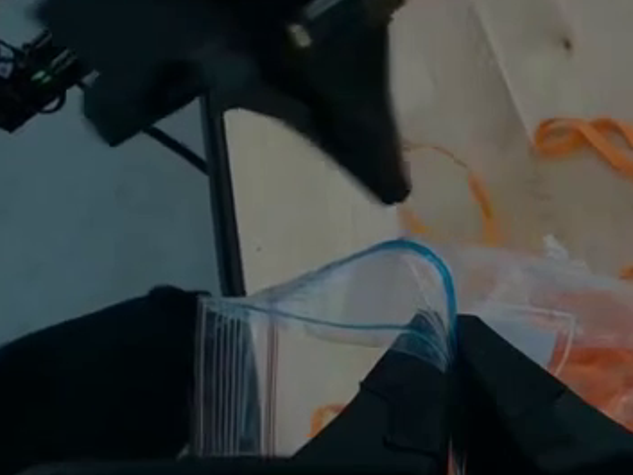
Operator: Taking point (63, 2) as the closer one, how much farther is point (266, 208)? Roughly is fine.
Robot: ~24 centimetres
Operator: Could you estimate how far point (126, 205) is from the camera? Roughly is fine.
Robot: ~178 centimetres
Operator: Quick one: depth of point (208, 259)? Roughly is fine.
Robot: ~43 centimetres
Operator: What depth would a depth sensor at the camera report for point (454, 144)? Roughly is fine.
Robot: ~33 centimetres
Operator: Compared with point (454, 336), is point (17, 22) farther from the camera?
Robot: Yep
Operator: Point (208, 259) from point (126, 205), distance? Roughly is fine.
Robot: ~144 centimetres
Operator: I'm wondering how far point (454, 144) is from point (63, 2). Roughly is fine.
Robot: ~23 centimetres
